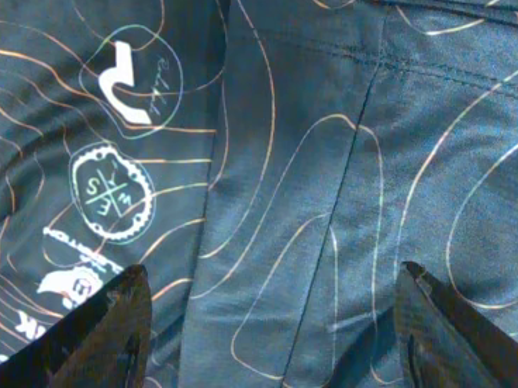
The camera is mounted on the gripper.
If the gripper were to line up with the jersey seen at 389,149, would it shift left or right? Use a full sentence.
The jersey seen at 389,149 is positioned to the gripper's right.

Along the viewing direction, how far away is the jersey seen at 389,149? I need it in inches. Use a full sentence.
By my estimate, the jersey seen at 389,149 is 5.9 in from the camera.

